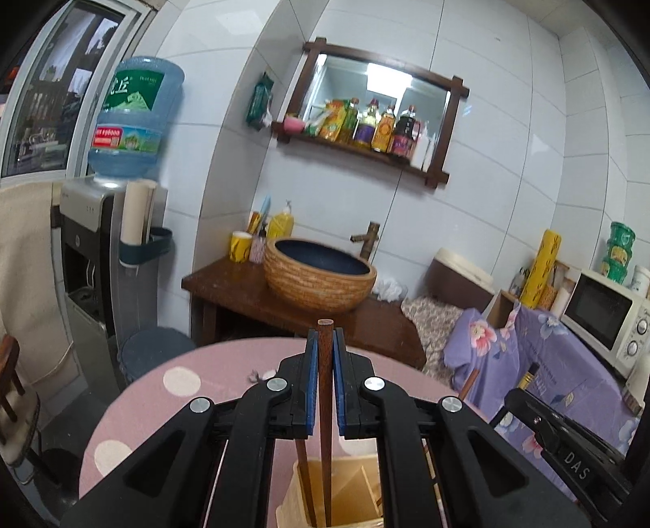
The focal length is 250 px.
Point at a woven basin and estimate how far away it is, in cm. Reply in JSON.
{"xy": [321, 272], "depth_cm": 67.3}
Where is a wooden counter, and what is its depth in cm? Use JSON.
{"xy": [236, 284], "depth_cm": 77.4}
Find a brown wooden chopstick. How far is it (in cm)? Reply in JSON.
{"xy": [325, 406], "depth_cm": 11.4}
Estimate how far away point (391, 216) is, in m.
1.020
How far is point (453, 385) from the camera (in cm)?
63.0
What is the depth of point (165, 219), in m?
0.714
